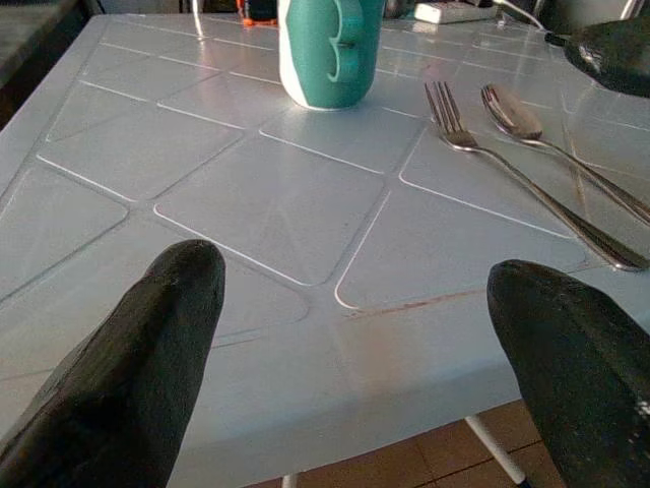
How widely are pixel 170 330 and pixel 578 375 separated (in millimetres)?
68

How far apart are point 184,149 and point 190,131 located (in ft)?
0.093

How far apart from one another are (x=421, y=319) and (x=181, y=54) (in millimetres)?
429

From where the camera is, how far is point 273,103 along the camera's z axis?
0.330 m

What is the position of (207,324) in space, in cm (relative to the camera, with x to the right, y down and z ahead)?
(-2.6, 1.8, 9.0)

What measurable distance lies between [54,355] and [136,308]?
8.8 cm

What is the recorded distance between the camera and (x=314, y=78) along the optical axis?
0.295m

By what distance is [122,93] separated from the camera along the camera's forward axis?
34.1 cm

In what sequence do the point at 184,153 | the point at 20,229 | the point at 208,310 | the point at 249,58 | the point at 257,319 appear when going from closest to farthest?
the point at 208,310 < the point at 257,319 < the point at 20,229 < the point at 184,153 < the point at 249,58

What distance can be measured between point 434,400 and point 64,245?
0.163 meters

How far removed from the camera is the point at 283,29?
0.954ft

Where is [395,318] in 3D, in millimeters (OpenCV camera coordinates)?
(25, 28, 153)

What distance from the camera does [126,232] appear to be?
186 millimetres

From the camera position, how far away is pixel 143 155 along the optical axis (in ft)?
0.816

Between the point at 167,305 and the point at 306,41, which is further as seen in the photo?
the point at 306,41

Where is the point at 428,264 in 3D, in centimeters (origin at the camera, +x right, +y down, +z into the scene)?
(4.3, 1.0, 17.8)

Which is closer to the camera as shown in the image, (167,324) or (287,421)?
(167,324)

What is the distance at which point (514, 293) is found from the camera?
8.9cm

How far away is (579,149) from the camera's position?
0.287 meters

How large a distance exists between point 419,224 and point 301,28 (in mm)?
167

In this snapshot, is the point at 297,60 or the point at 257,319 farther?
the point at 297,60

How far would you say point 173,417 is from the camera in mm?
71

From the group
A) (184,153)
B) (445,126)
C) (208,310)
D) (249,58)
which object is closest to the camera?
(208,310)
